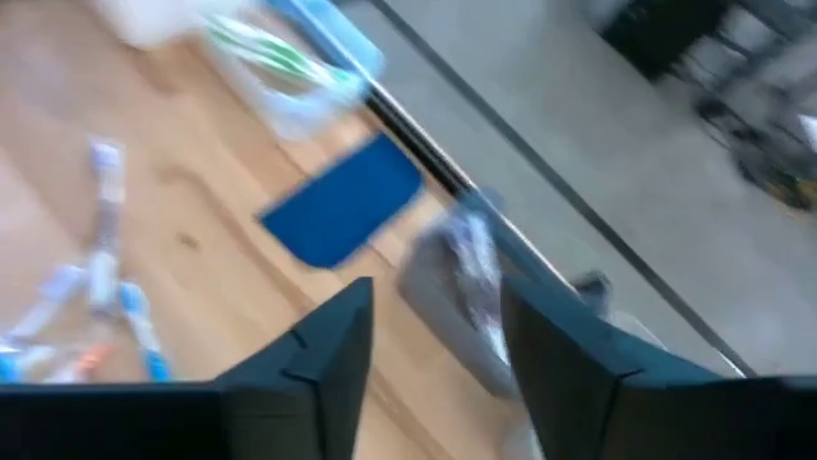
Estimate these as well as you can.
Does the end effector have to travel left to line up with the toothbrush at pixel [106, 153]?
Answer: yes
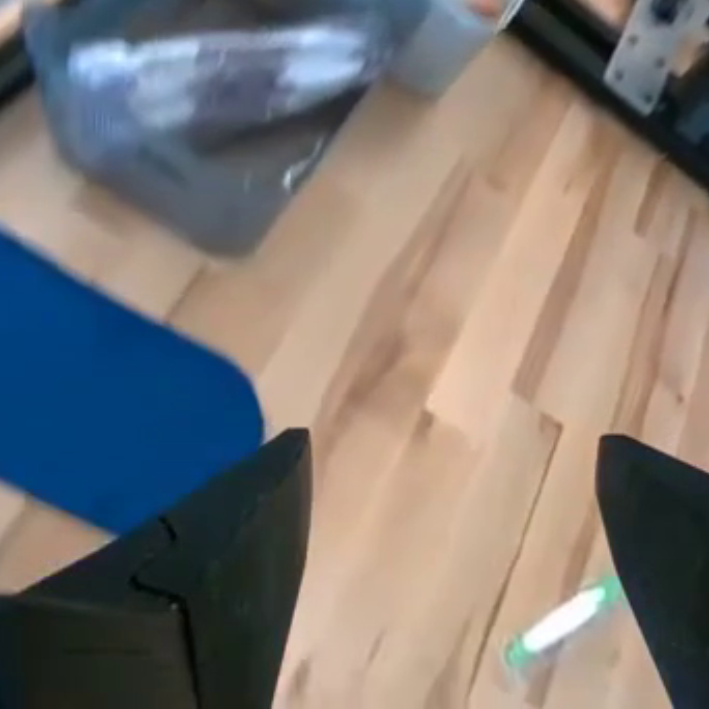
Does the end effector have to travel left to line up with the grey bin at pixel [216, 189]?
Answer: yes
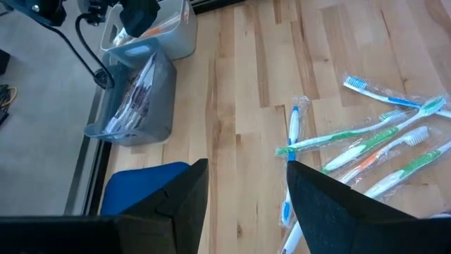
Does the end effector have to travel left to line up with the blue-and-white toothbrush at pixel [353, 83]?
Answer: no
